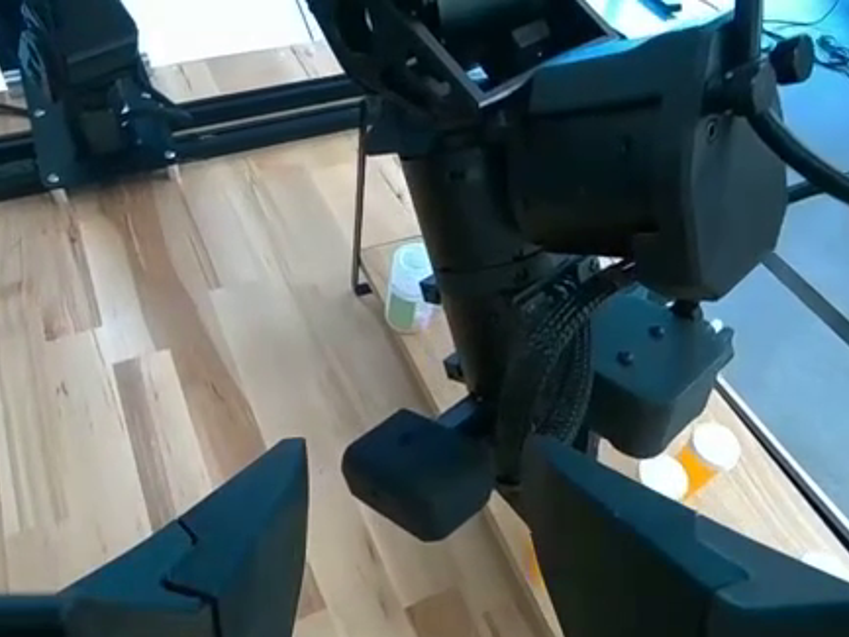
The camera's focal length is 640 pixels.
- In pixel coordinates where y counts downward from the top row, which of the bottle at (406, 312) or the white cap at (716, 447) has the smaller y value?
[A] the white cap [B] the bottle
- [B]
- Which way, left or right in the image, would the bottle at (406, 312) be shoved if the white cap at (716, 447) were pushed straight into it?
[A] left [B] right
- [A]
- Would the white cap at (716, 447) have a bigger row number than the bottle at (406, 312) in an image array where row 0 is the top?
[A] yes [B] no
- [A]
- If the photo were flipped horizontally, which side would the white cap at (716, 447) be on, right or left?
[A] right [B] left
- [B]
